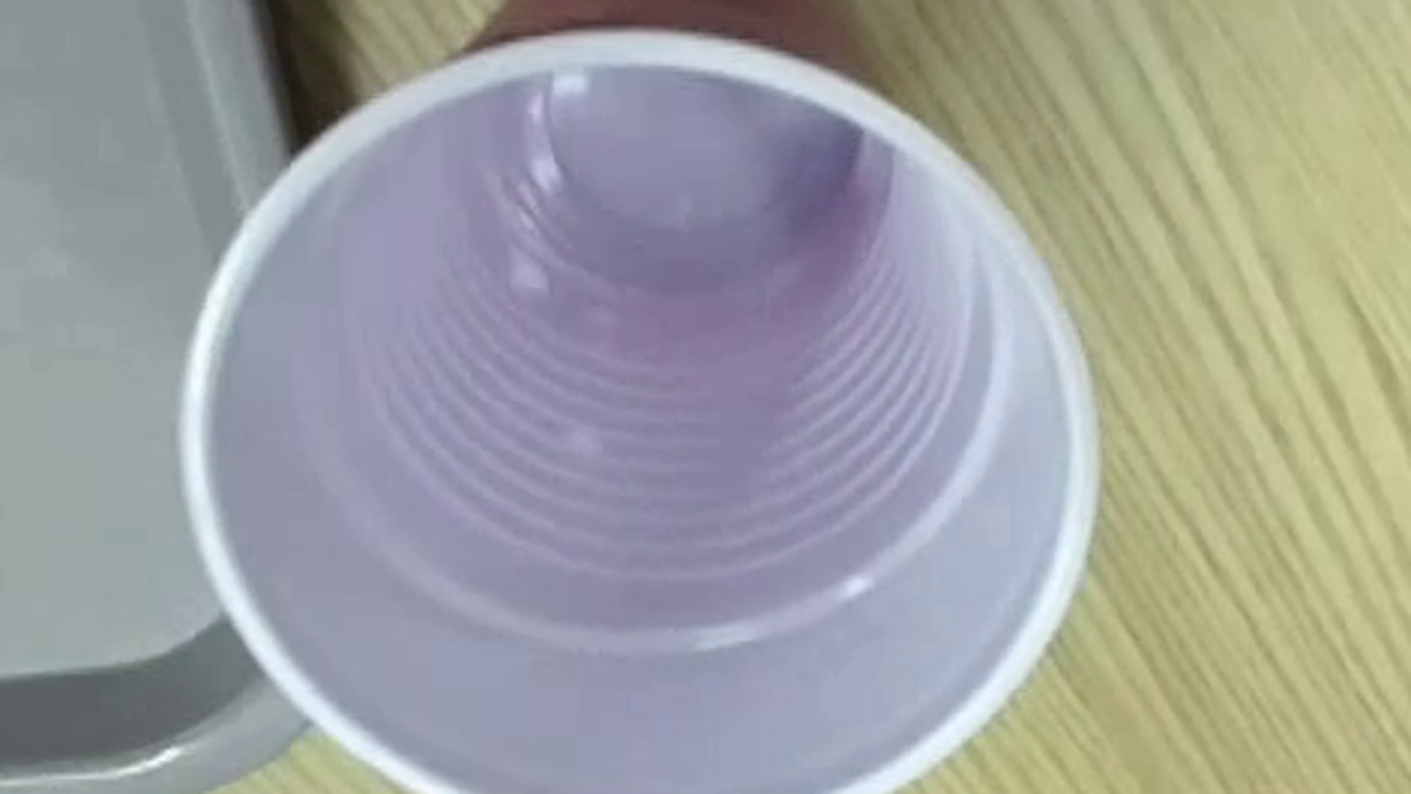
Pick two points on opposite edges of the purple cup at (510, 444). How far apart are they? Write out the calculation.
Actual size: about 9.1 cm
Edge pixels: (187, 444), (1097, 444)
Size in pixels = 1097 - 187 = 910 px
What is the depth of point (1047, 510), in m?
0.231
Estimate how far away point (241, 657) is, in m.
0.360
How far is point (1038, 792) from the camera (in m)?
0.388
